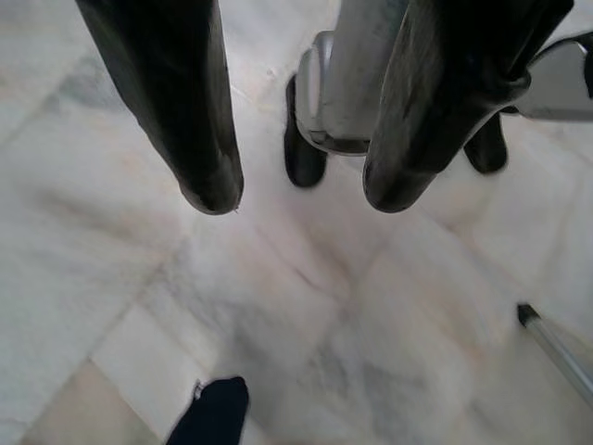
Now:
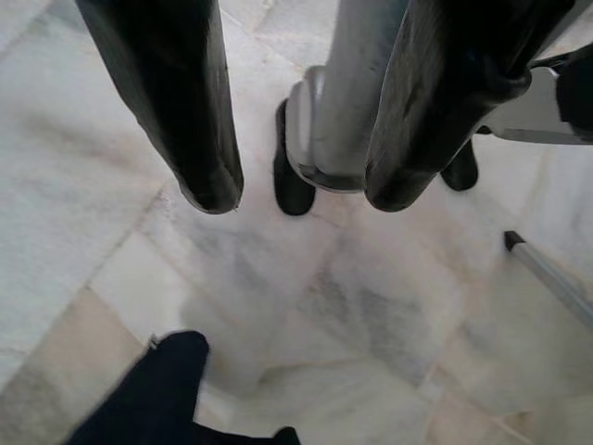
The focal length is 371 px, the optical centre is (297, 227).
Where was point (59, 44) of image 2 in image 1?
[67, 119]
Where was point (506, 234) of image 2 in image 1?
[519, 307]
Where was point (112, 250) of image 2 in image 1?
[113, 322]
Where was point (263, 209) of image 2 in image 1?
[264, 281]
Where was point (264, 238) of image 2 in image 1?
[264, 311]
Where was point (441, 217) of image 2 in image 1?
[449, 289]
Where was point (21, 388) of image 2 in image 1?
out of view
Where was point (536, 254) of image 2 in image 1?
[550, 334]
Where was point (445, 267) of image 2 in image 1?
[453, 341]
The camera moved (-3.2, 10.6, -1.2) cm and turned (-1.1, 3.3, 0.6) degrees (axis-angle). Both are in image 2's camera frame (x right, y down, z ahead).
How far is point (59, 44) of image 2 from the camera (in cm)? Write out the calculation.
In image 1: (67, 119)
Lens distortion: small
Without the rotation = (67, 119) rotated by (1.1, -3.3, -0.6) degrees = (34, 109)
Parallax in y = 109 - 44 = 65 px
Pixels from centre = 109 - 227 = -118 px
Depth = (focal length × move down - pixels from centre × move ahead) / parallax = (371 × 10.6 - (-118) × (-1.2)) / 65 = (3932.6 - 141.6) / 65 = 3791 / 65 = 58.3 cm
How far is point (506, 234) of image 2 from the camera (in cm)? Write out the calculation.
In image 1: (519, 307)
Lens distortion: small
Without the rotation = (519, 307) rotated by (1.1, -3.3, -0.6) degrees = (491, 295)
Parallax in y = 295 - 234 = 61 px
Pixels from centre = 295 - 227 = 68 px
Depth = (focal length × move down - pixels from centre × move ahead) / parallax = (371 × 10.6 - 68 × (-1.2)) / 61 = (3932.6 - (-81.6)) / 61 = 4014.2 / 61 = 65.8 cm
